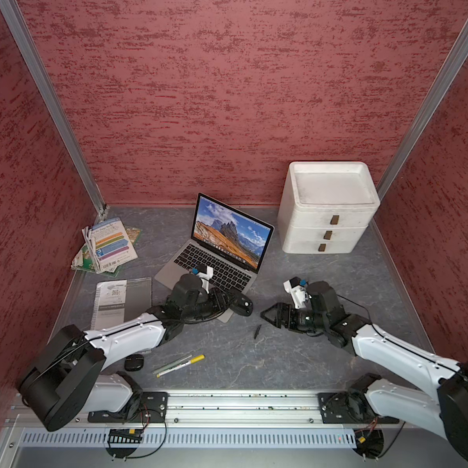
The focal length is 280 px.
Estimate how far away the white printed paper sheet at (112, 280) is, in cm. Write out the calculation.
Edge pixels: (97, 282), (126, 279)
True span ≈ 9.7 cm
Span in the image = √((126 - 97)² + (282 - 279)²) = 29 px
Distance from the camera = focal length · true span / span in the image = 280 · 9.7 / 29 = 93.7 cm
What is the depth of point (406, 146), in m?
1.01
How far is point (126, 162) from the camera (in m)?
1.10
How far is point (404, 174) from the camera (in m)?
1.06
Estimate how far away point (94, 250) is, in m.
1.06
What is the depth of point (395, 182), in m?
1.12
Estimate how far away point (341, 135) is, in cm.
100.6
